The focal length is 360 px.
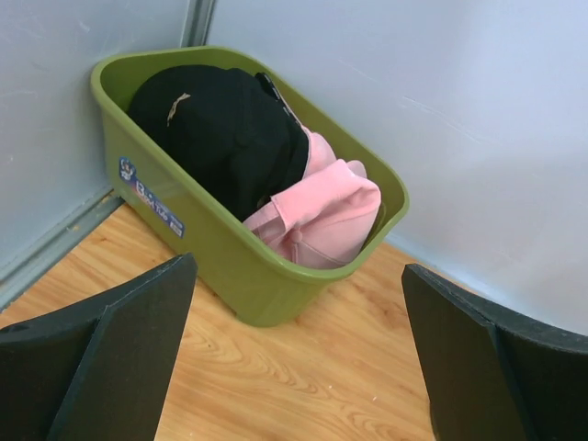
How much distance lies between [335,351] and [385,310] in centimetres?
12.7

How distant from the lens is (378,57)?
51.7 cm

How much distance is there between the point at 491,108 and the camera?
513mm

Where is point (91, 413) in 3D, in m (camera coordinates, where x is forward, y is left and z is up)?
(0.079, 0.046, -0.042)

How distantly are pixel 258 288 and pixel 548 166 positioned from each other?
18.76 inches

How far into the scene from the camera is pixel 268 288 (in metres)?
0.374

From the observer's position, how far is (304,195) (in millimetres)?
343

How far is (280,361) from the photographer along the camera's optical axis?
447 mm

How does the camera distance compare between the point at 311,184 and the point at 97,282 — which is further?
the point at 97,282

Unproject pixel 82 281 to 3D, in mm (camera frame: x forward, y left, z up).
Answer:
(413, 253, -67)

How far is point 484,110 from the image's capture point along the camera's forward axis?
0.518 meters

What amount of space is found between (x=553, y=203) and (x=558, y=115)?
150mm

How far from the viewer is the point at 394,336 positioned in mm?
544

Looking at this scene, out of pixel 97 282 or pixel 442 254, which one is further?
pixel 442 254

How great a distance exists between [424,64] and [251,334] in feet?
1.443

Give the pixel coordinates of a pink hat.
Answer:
(322, 216)

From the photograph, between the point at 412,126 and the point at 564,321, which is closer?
the point at 412,126

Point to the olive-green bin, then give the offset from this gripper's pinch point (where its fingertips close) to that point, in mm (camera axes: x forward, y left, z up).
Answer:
[231,266], offset (236, 73, -28)

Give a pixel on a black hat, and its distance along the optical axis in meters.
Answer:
[221,129], 0.350 meters

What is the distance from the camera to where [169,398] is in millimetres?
372
